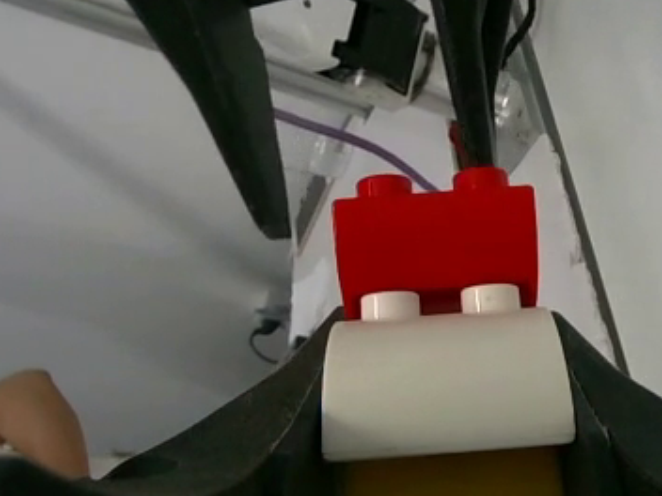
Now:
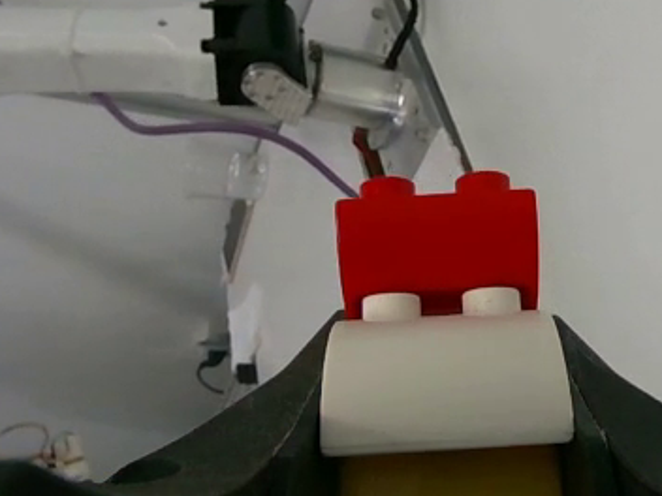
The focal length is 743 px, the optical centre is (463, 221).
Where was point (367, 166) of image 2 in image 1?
[458, 158]
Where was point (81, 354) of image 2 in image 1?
[146, 303]
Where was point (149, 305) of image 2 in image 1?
[216, 266]
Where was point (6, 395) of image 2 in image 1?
[71, 332]
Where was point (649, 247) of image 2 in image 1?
out of view
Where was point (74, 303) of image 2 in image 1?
[147, 253]
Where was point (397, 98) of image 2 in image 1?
[502, 99]
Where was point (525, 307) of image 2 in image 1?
on the gripper
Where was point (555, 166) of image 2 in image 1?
out of view
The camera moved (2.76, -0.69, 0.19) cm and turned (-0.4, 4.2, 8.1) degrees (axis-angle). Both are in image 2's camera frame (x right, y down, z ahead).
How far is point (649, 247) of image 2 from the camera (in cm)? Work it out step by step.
Same point in image 1: out of view, so can't triangulate
Depth by eye ≈ 37.3 cm
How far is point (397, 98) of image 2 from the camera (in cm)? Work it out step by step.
Same point in image 1: (502, 99)
Lens distortion: small
Without the rotation = (502, 99) rotated by (0.4, -4.2, -8.1) degrees = (430, 93)
Shift in x = 430 - 397 = 33 px
Pixels from centre = 430 - 463 = -33 px
Depth = (focal length × move right - pixels from centre × move ahead) / shift = (743 × 2.76 - (-33) × 0.19) / 33 = (2050.68 - (-6.27)) / 33 = 2056.95 / 33 = 62.3 cm
